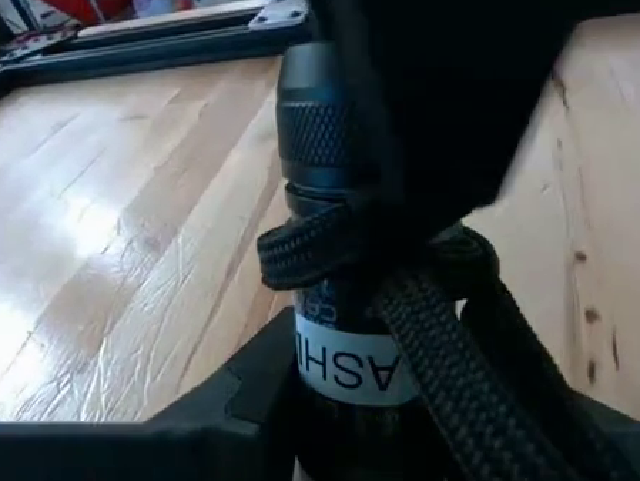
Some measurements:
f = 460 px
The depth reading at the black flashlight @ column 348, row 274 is 0.069 metres.
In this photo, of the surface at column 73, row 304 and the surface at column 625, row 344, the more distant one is the surface at column 73, row 304.
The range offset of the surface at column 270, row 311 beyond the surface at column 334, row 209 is 0.120 metres.
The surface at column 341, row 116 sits 0.065 metres from the camera.
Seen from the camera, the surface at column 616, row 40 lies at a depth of 0.291 metres.
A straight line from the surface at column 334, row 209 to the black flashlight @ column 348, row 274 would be 0.010 metres long.
